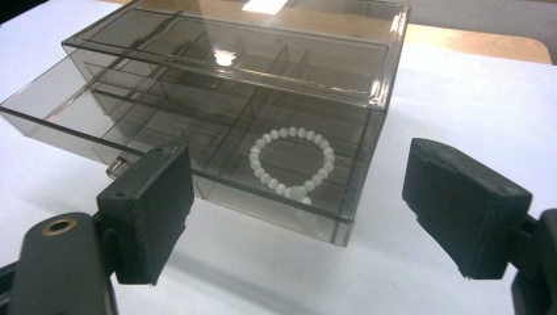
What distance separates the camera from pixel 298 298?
18.9 cm

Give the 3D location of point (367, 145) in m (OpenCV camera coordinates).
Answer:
(0.048, -0.007, 0.153)

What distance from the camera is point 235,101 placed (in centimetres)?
20.1

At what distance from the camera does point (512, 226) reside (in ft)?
0.22

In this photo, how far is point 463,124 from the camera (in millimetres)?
281

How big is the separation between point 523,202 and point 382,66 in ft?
0.41

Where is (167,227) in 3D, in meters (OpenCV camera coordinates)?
(-0.031, 0.020, 0.079)

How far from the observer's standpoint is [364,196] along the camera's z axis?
0.23 meters

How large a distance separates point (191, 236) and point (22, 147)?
21.6cm

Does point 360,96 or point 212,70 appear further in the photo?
point 212,70

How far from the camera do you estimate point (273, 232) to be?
219mm

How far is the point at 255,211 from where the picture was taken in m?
0.14

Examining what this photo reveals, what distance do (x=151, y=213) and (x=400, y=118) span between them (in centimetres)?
27.2

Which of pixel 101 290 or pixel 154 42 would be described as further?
pixel 154 42

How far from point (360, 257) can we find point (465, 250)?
0.455 ft

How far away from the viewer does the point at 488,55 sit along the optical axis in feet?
1.25

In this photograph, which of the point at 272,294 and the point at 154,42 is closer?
the point at 272,294
